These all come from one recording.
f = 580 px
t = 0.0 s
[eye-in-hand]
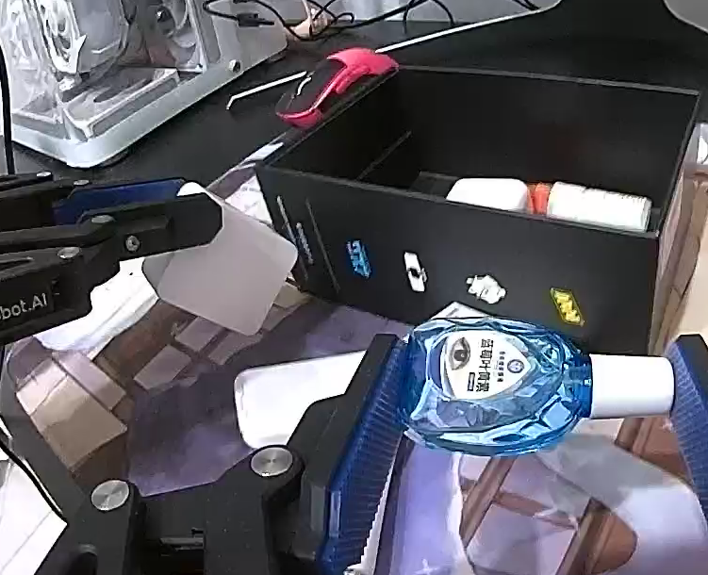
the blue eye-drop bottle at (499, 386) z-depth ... 0.109 meters.
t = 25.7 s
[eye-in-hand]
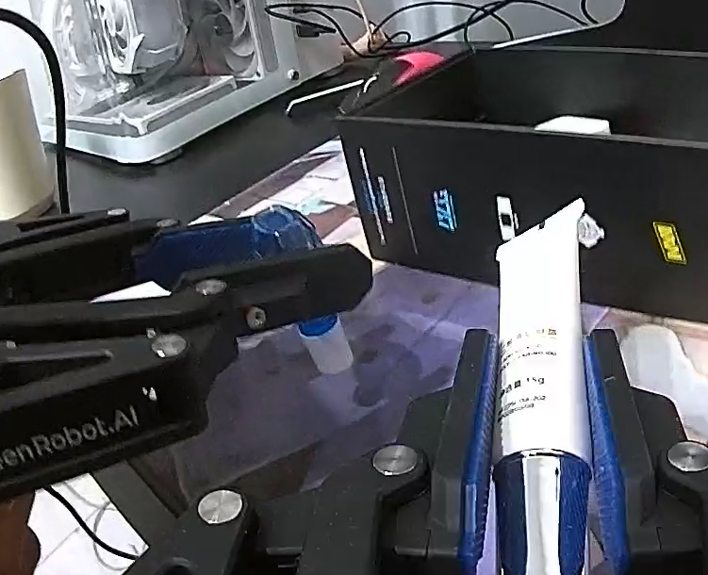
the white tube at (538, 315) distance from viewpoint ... 0.118 meters.
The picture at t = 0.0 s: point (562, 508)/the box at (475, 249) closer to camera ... Point (562, 508).
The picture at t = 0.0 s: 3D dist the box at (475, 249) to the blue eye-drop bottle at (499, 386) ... 0.102 meters.
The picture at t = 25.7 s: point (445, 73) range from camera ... 0.289 meters.
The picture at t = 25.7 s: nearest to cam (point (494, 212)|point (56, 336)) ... Point (56, 336).
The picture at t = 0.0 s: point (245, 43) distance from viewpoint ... 0.577 meters.
